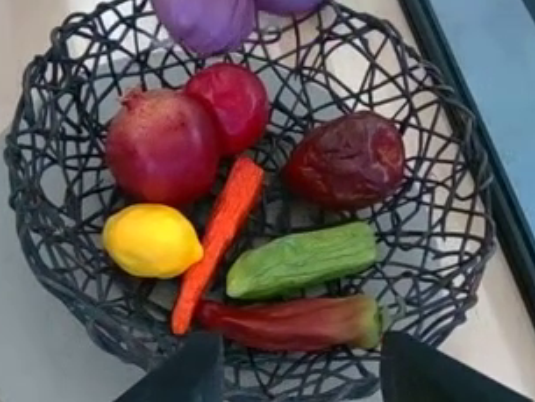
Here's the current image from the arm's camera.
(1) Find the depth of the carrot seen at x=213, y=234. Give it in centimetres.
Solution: Approx. 40.9 cm.
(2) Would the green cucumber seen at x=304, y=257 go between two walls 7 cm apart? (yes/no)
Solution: Yes.
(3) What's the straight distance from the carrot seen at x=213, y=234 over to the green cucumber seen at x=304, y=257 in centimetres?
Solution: Approx. 6.7 cm.
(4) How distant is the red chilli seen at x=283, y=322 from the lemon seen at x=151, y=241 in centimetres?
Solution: Approx. 10.3 cm.
